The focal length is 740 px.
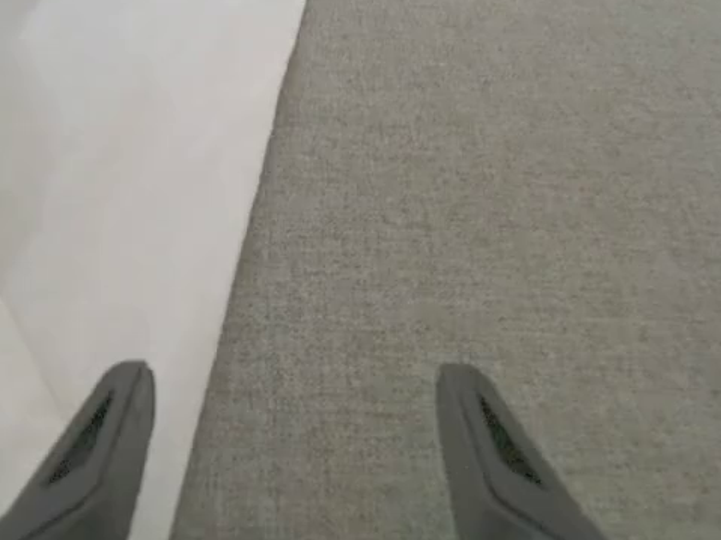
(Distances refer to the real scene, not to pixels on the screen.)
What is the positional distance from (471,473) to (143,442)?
0.042 metres

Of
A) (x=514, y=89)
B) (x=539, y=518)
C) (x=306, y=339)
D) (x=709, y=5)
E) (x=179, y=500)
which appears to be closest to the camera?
(x=539, y=518)

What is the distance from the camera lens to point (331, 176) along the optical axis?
166 millimetres

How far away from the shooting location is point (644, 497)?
121 millimetres

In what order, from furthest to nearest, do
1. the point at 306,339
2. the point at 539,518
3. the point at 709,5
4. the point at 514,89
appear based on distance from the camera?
the point at 709,5
the point at 514,89
the point at 306,339
the point at 539,518

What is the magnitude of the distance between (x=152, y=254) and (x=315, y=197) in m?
0.038

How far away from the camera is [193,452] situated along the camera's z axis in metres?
0.114

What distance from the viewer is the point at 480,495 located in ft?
0.283

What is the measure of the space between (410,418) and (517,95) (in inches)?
4.34

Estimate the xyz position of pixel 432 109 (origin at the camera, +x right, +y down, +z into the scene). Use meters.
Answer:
(0.018, -0.041, 0.191)

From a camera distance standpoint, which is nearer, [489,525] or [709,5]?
[489,525]

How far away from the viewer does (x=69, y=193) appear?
0.493 feet

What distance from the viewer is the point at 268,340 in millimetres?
131

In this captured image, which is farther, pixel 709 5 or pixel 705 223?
pixel 709 5

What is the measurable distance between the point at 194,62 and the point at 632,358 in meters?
0.128

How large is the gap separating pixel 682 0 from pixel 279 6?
14.8 centimetres

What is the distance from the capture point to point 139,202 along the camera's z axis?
0.494 feet

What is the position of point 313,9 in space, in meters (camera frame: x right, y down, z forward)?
(-0.015, -0.079, 0.225)

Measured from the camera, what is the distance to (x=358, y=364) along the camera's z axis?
0.131 m

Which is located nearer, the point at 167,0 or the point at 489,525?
the point at 489,525

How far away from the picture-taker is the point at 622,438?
5.04 inches

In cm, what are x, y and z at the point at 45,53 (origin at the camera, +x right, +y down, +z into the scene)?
(-8.2, -5.6, 18.6)

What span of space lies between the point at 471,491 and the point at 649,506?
0.046 metres
